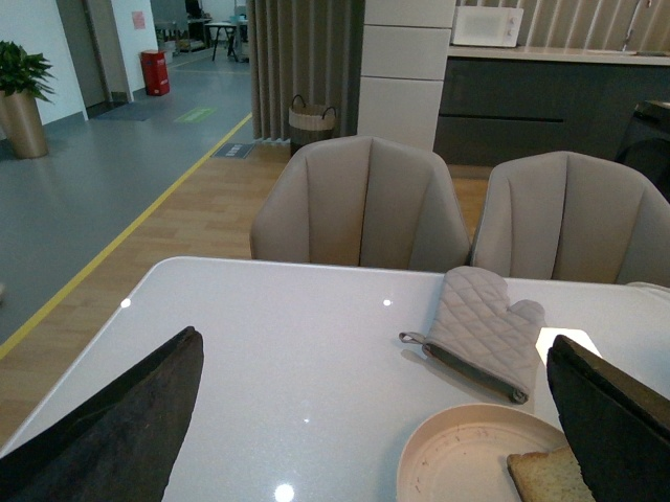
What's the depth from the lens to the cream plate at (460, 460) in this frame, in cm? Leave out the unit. 43.8
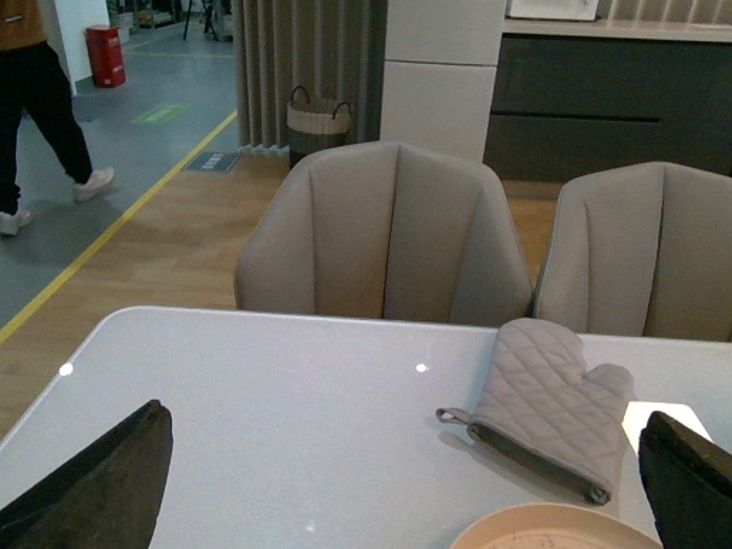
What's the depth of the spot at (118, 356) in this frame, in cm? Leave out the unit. 68.9
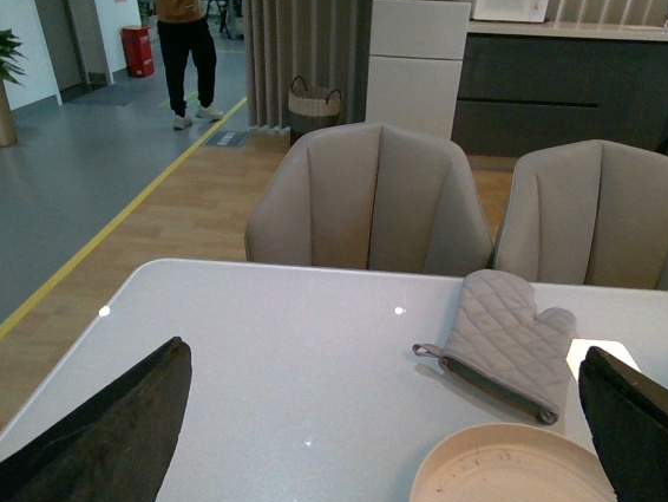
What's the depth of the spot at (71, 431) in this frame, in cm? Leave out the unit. 7.0
